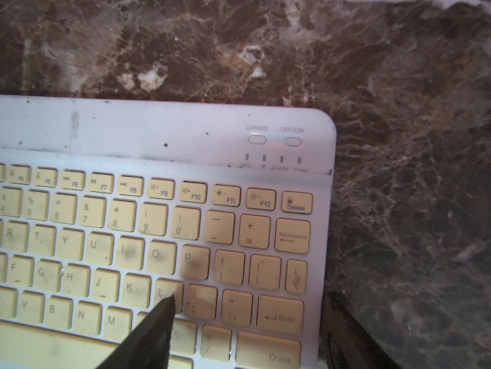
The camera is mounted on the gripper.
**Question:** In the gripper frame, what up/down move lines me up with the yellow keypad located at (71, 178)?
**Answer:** up by 4.5 cm

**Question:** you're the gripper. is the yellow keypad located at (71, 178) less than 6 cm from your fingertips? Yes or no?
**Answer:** no

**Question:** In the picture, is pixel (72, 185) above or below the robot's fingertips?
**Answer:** above

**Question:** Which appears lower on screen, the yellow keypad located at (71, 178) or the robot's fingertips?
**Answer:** the robot's fingertips

